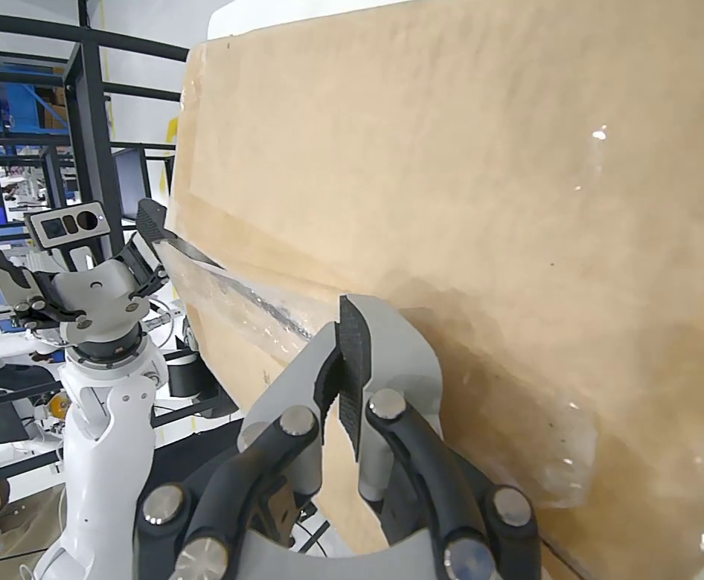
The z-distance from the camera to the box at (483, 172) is 11 cm.
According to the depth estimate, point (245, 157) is 20 cm from the camera.
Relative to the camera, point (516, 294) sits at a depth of 10 cm.
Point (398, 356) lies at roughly 9 cm from the camera.
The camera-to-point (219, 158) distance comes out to 22 cm.
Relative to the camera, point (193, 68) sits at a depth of 23 cm.
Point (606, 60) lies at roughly 8 cm from the camera.
